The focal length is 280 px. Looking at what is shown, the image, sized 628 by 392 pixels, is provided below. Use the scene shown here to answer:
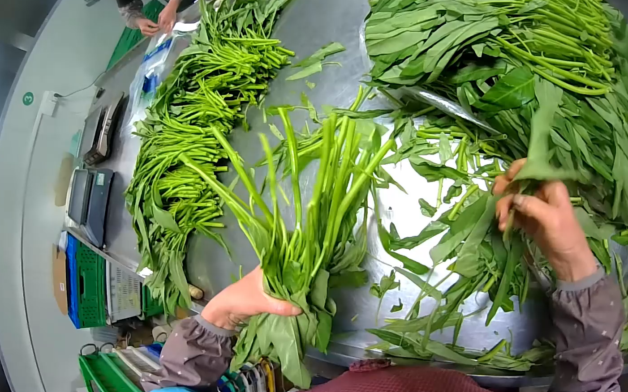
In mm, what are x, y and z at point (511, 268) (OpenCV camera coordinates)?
(276, 98, 301)

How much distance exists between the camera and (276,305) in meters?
0.305

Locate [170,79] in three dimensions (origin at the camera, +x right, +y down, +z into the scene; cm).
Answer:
(-37.7, -31.0, 60.8)

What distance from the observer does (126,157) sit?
3.220 feet

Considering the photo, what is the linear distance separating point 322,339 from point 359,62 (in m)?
0.516

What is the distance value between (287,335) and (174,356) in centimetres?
15.0

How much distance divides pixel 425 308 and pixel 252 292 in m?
0.272

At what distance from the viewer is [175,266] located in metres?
0.598

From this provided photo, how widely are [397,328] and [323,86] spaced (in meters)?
0.485

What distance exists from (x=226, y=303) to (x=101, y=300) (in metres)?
1.676

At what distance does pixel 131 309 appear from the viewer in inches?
56.83

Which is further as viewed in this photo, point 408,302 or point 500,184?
point 408,302

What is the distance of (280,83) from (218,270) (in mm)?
489

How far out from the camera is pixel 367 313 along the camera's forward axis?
43.1 centimetres

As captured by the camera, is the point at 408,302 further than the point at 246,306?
Yes

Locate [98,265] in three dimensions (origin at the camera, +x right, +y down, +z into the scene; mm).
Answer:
(-1360, 421, 1294)

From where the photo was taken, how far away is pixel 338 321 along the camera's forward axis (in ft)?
1.471

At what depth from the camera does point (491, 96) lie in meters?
0.282

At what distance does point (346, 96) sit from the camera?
51.8cm

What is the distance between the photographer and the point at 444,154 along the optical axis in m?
0.416
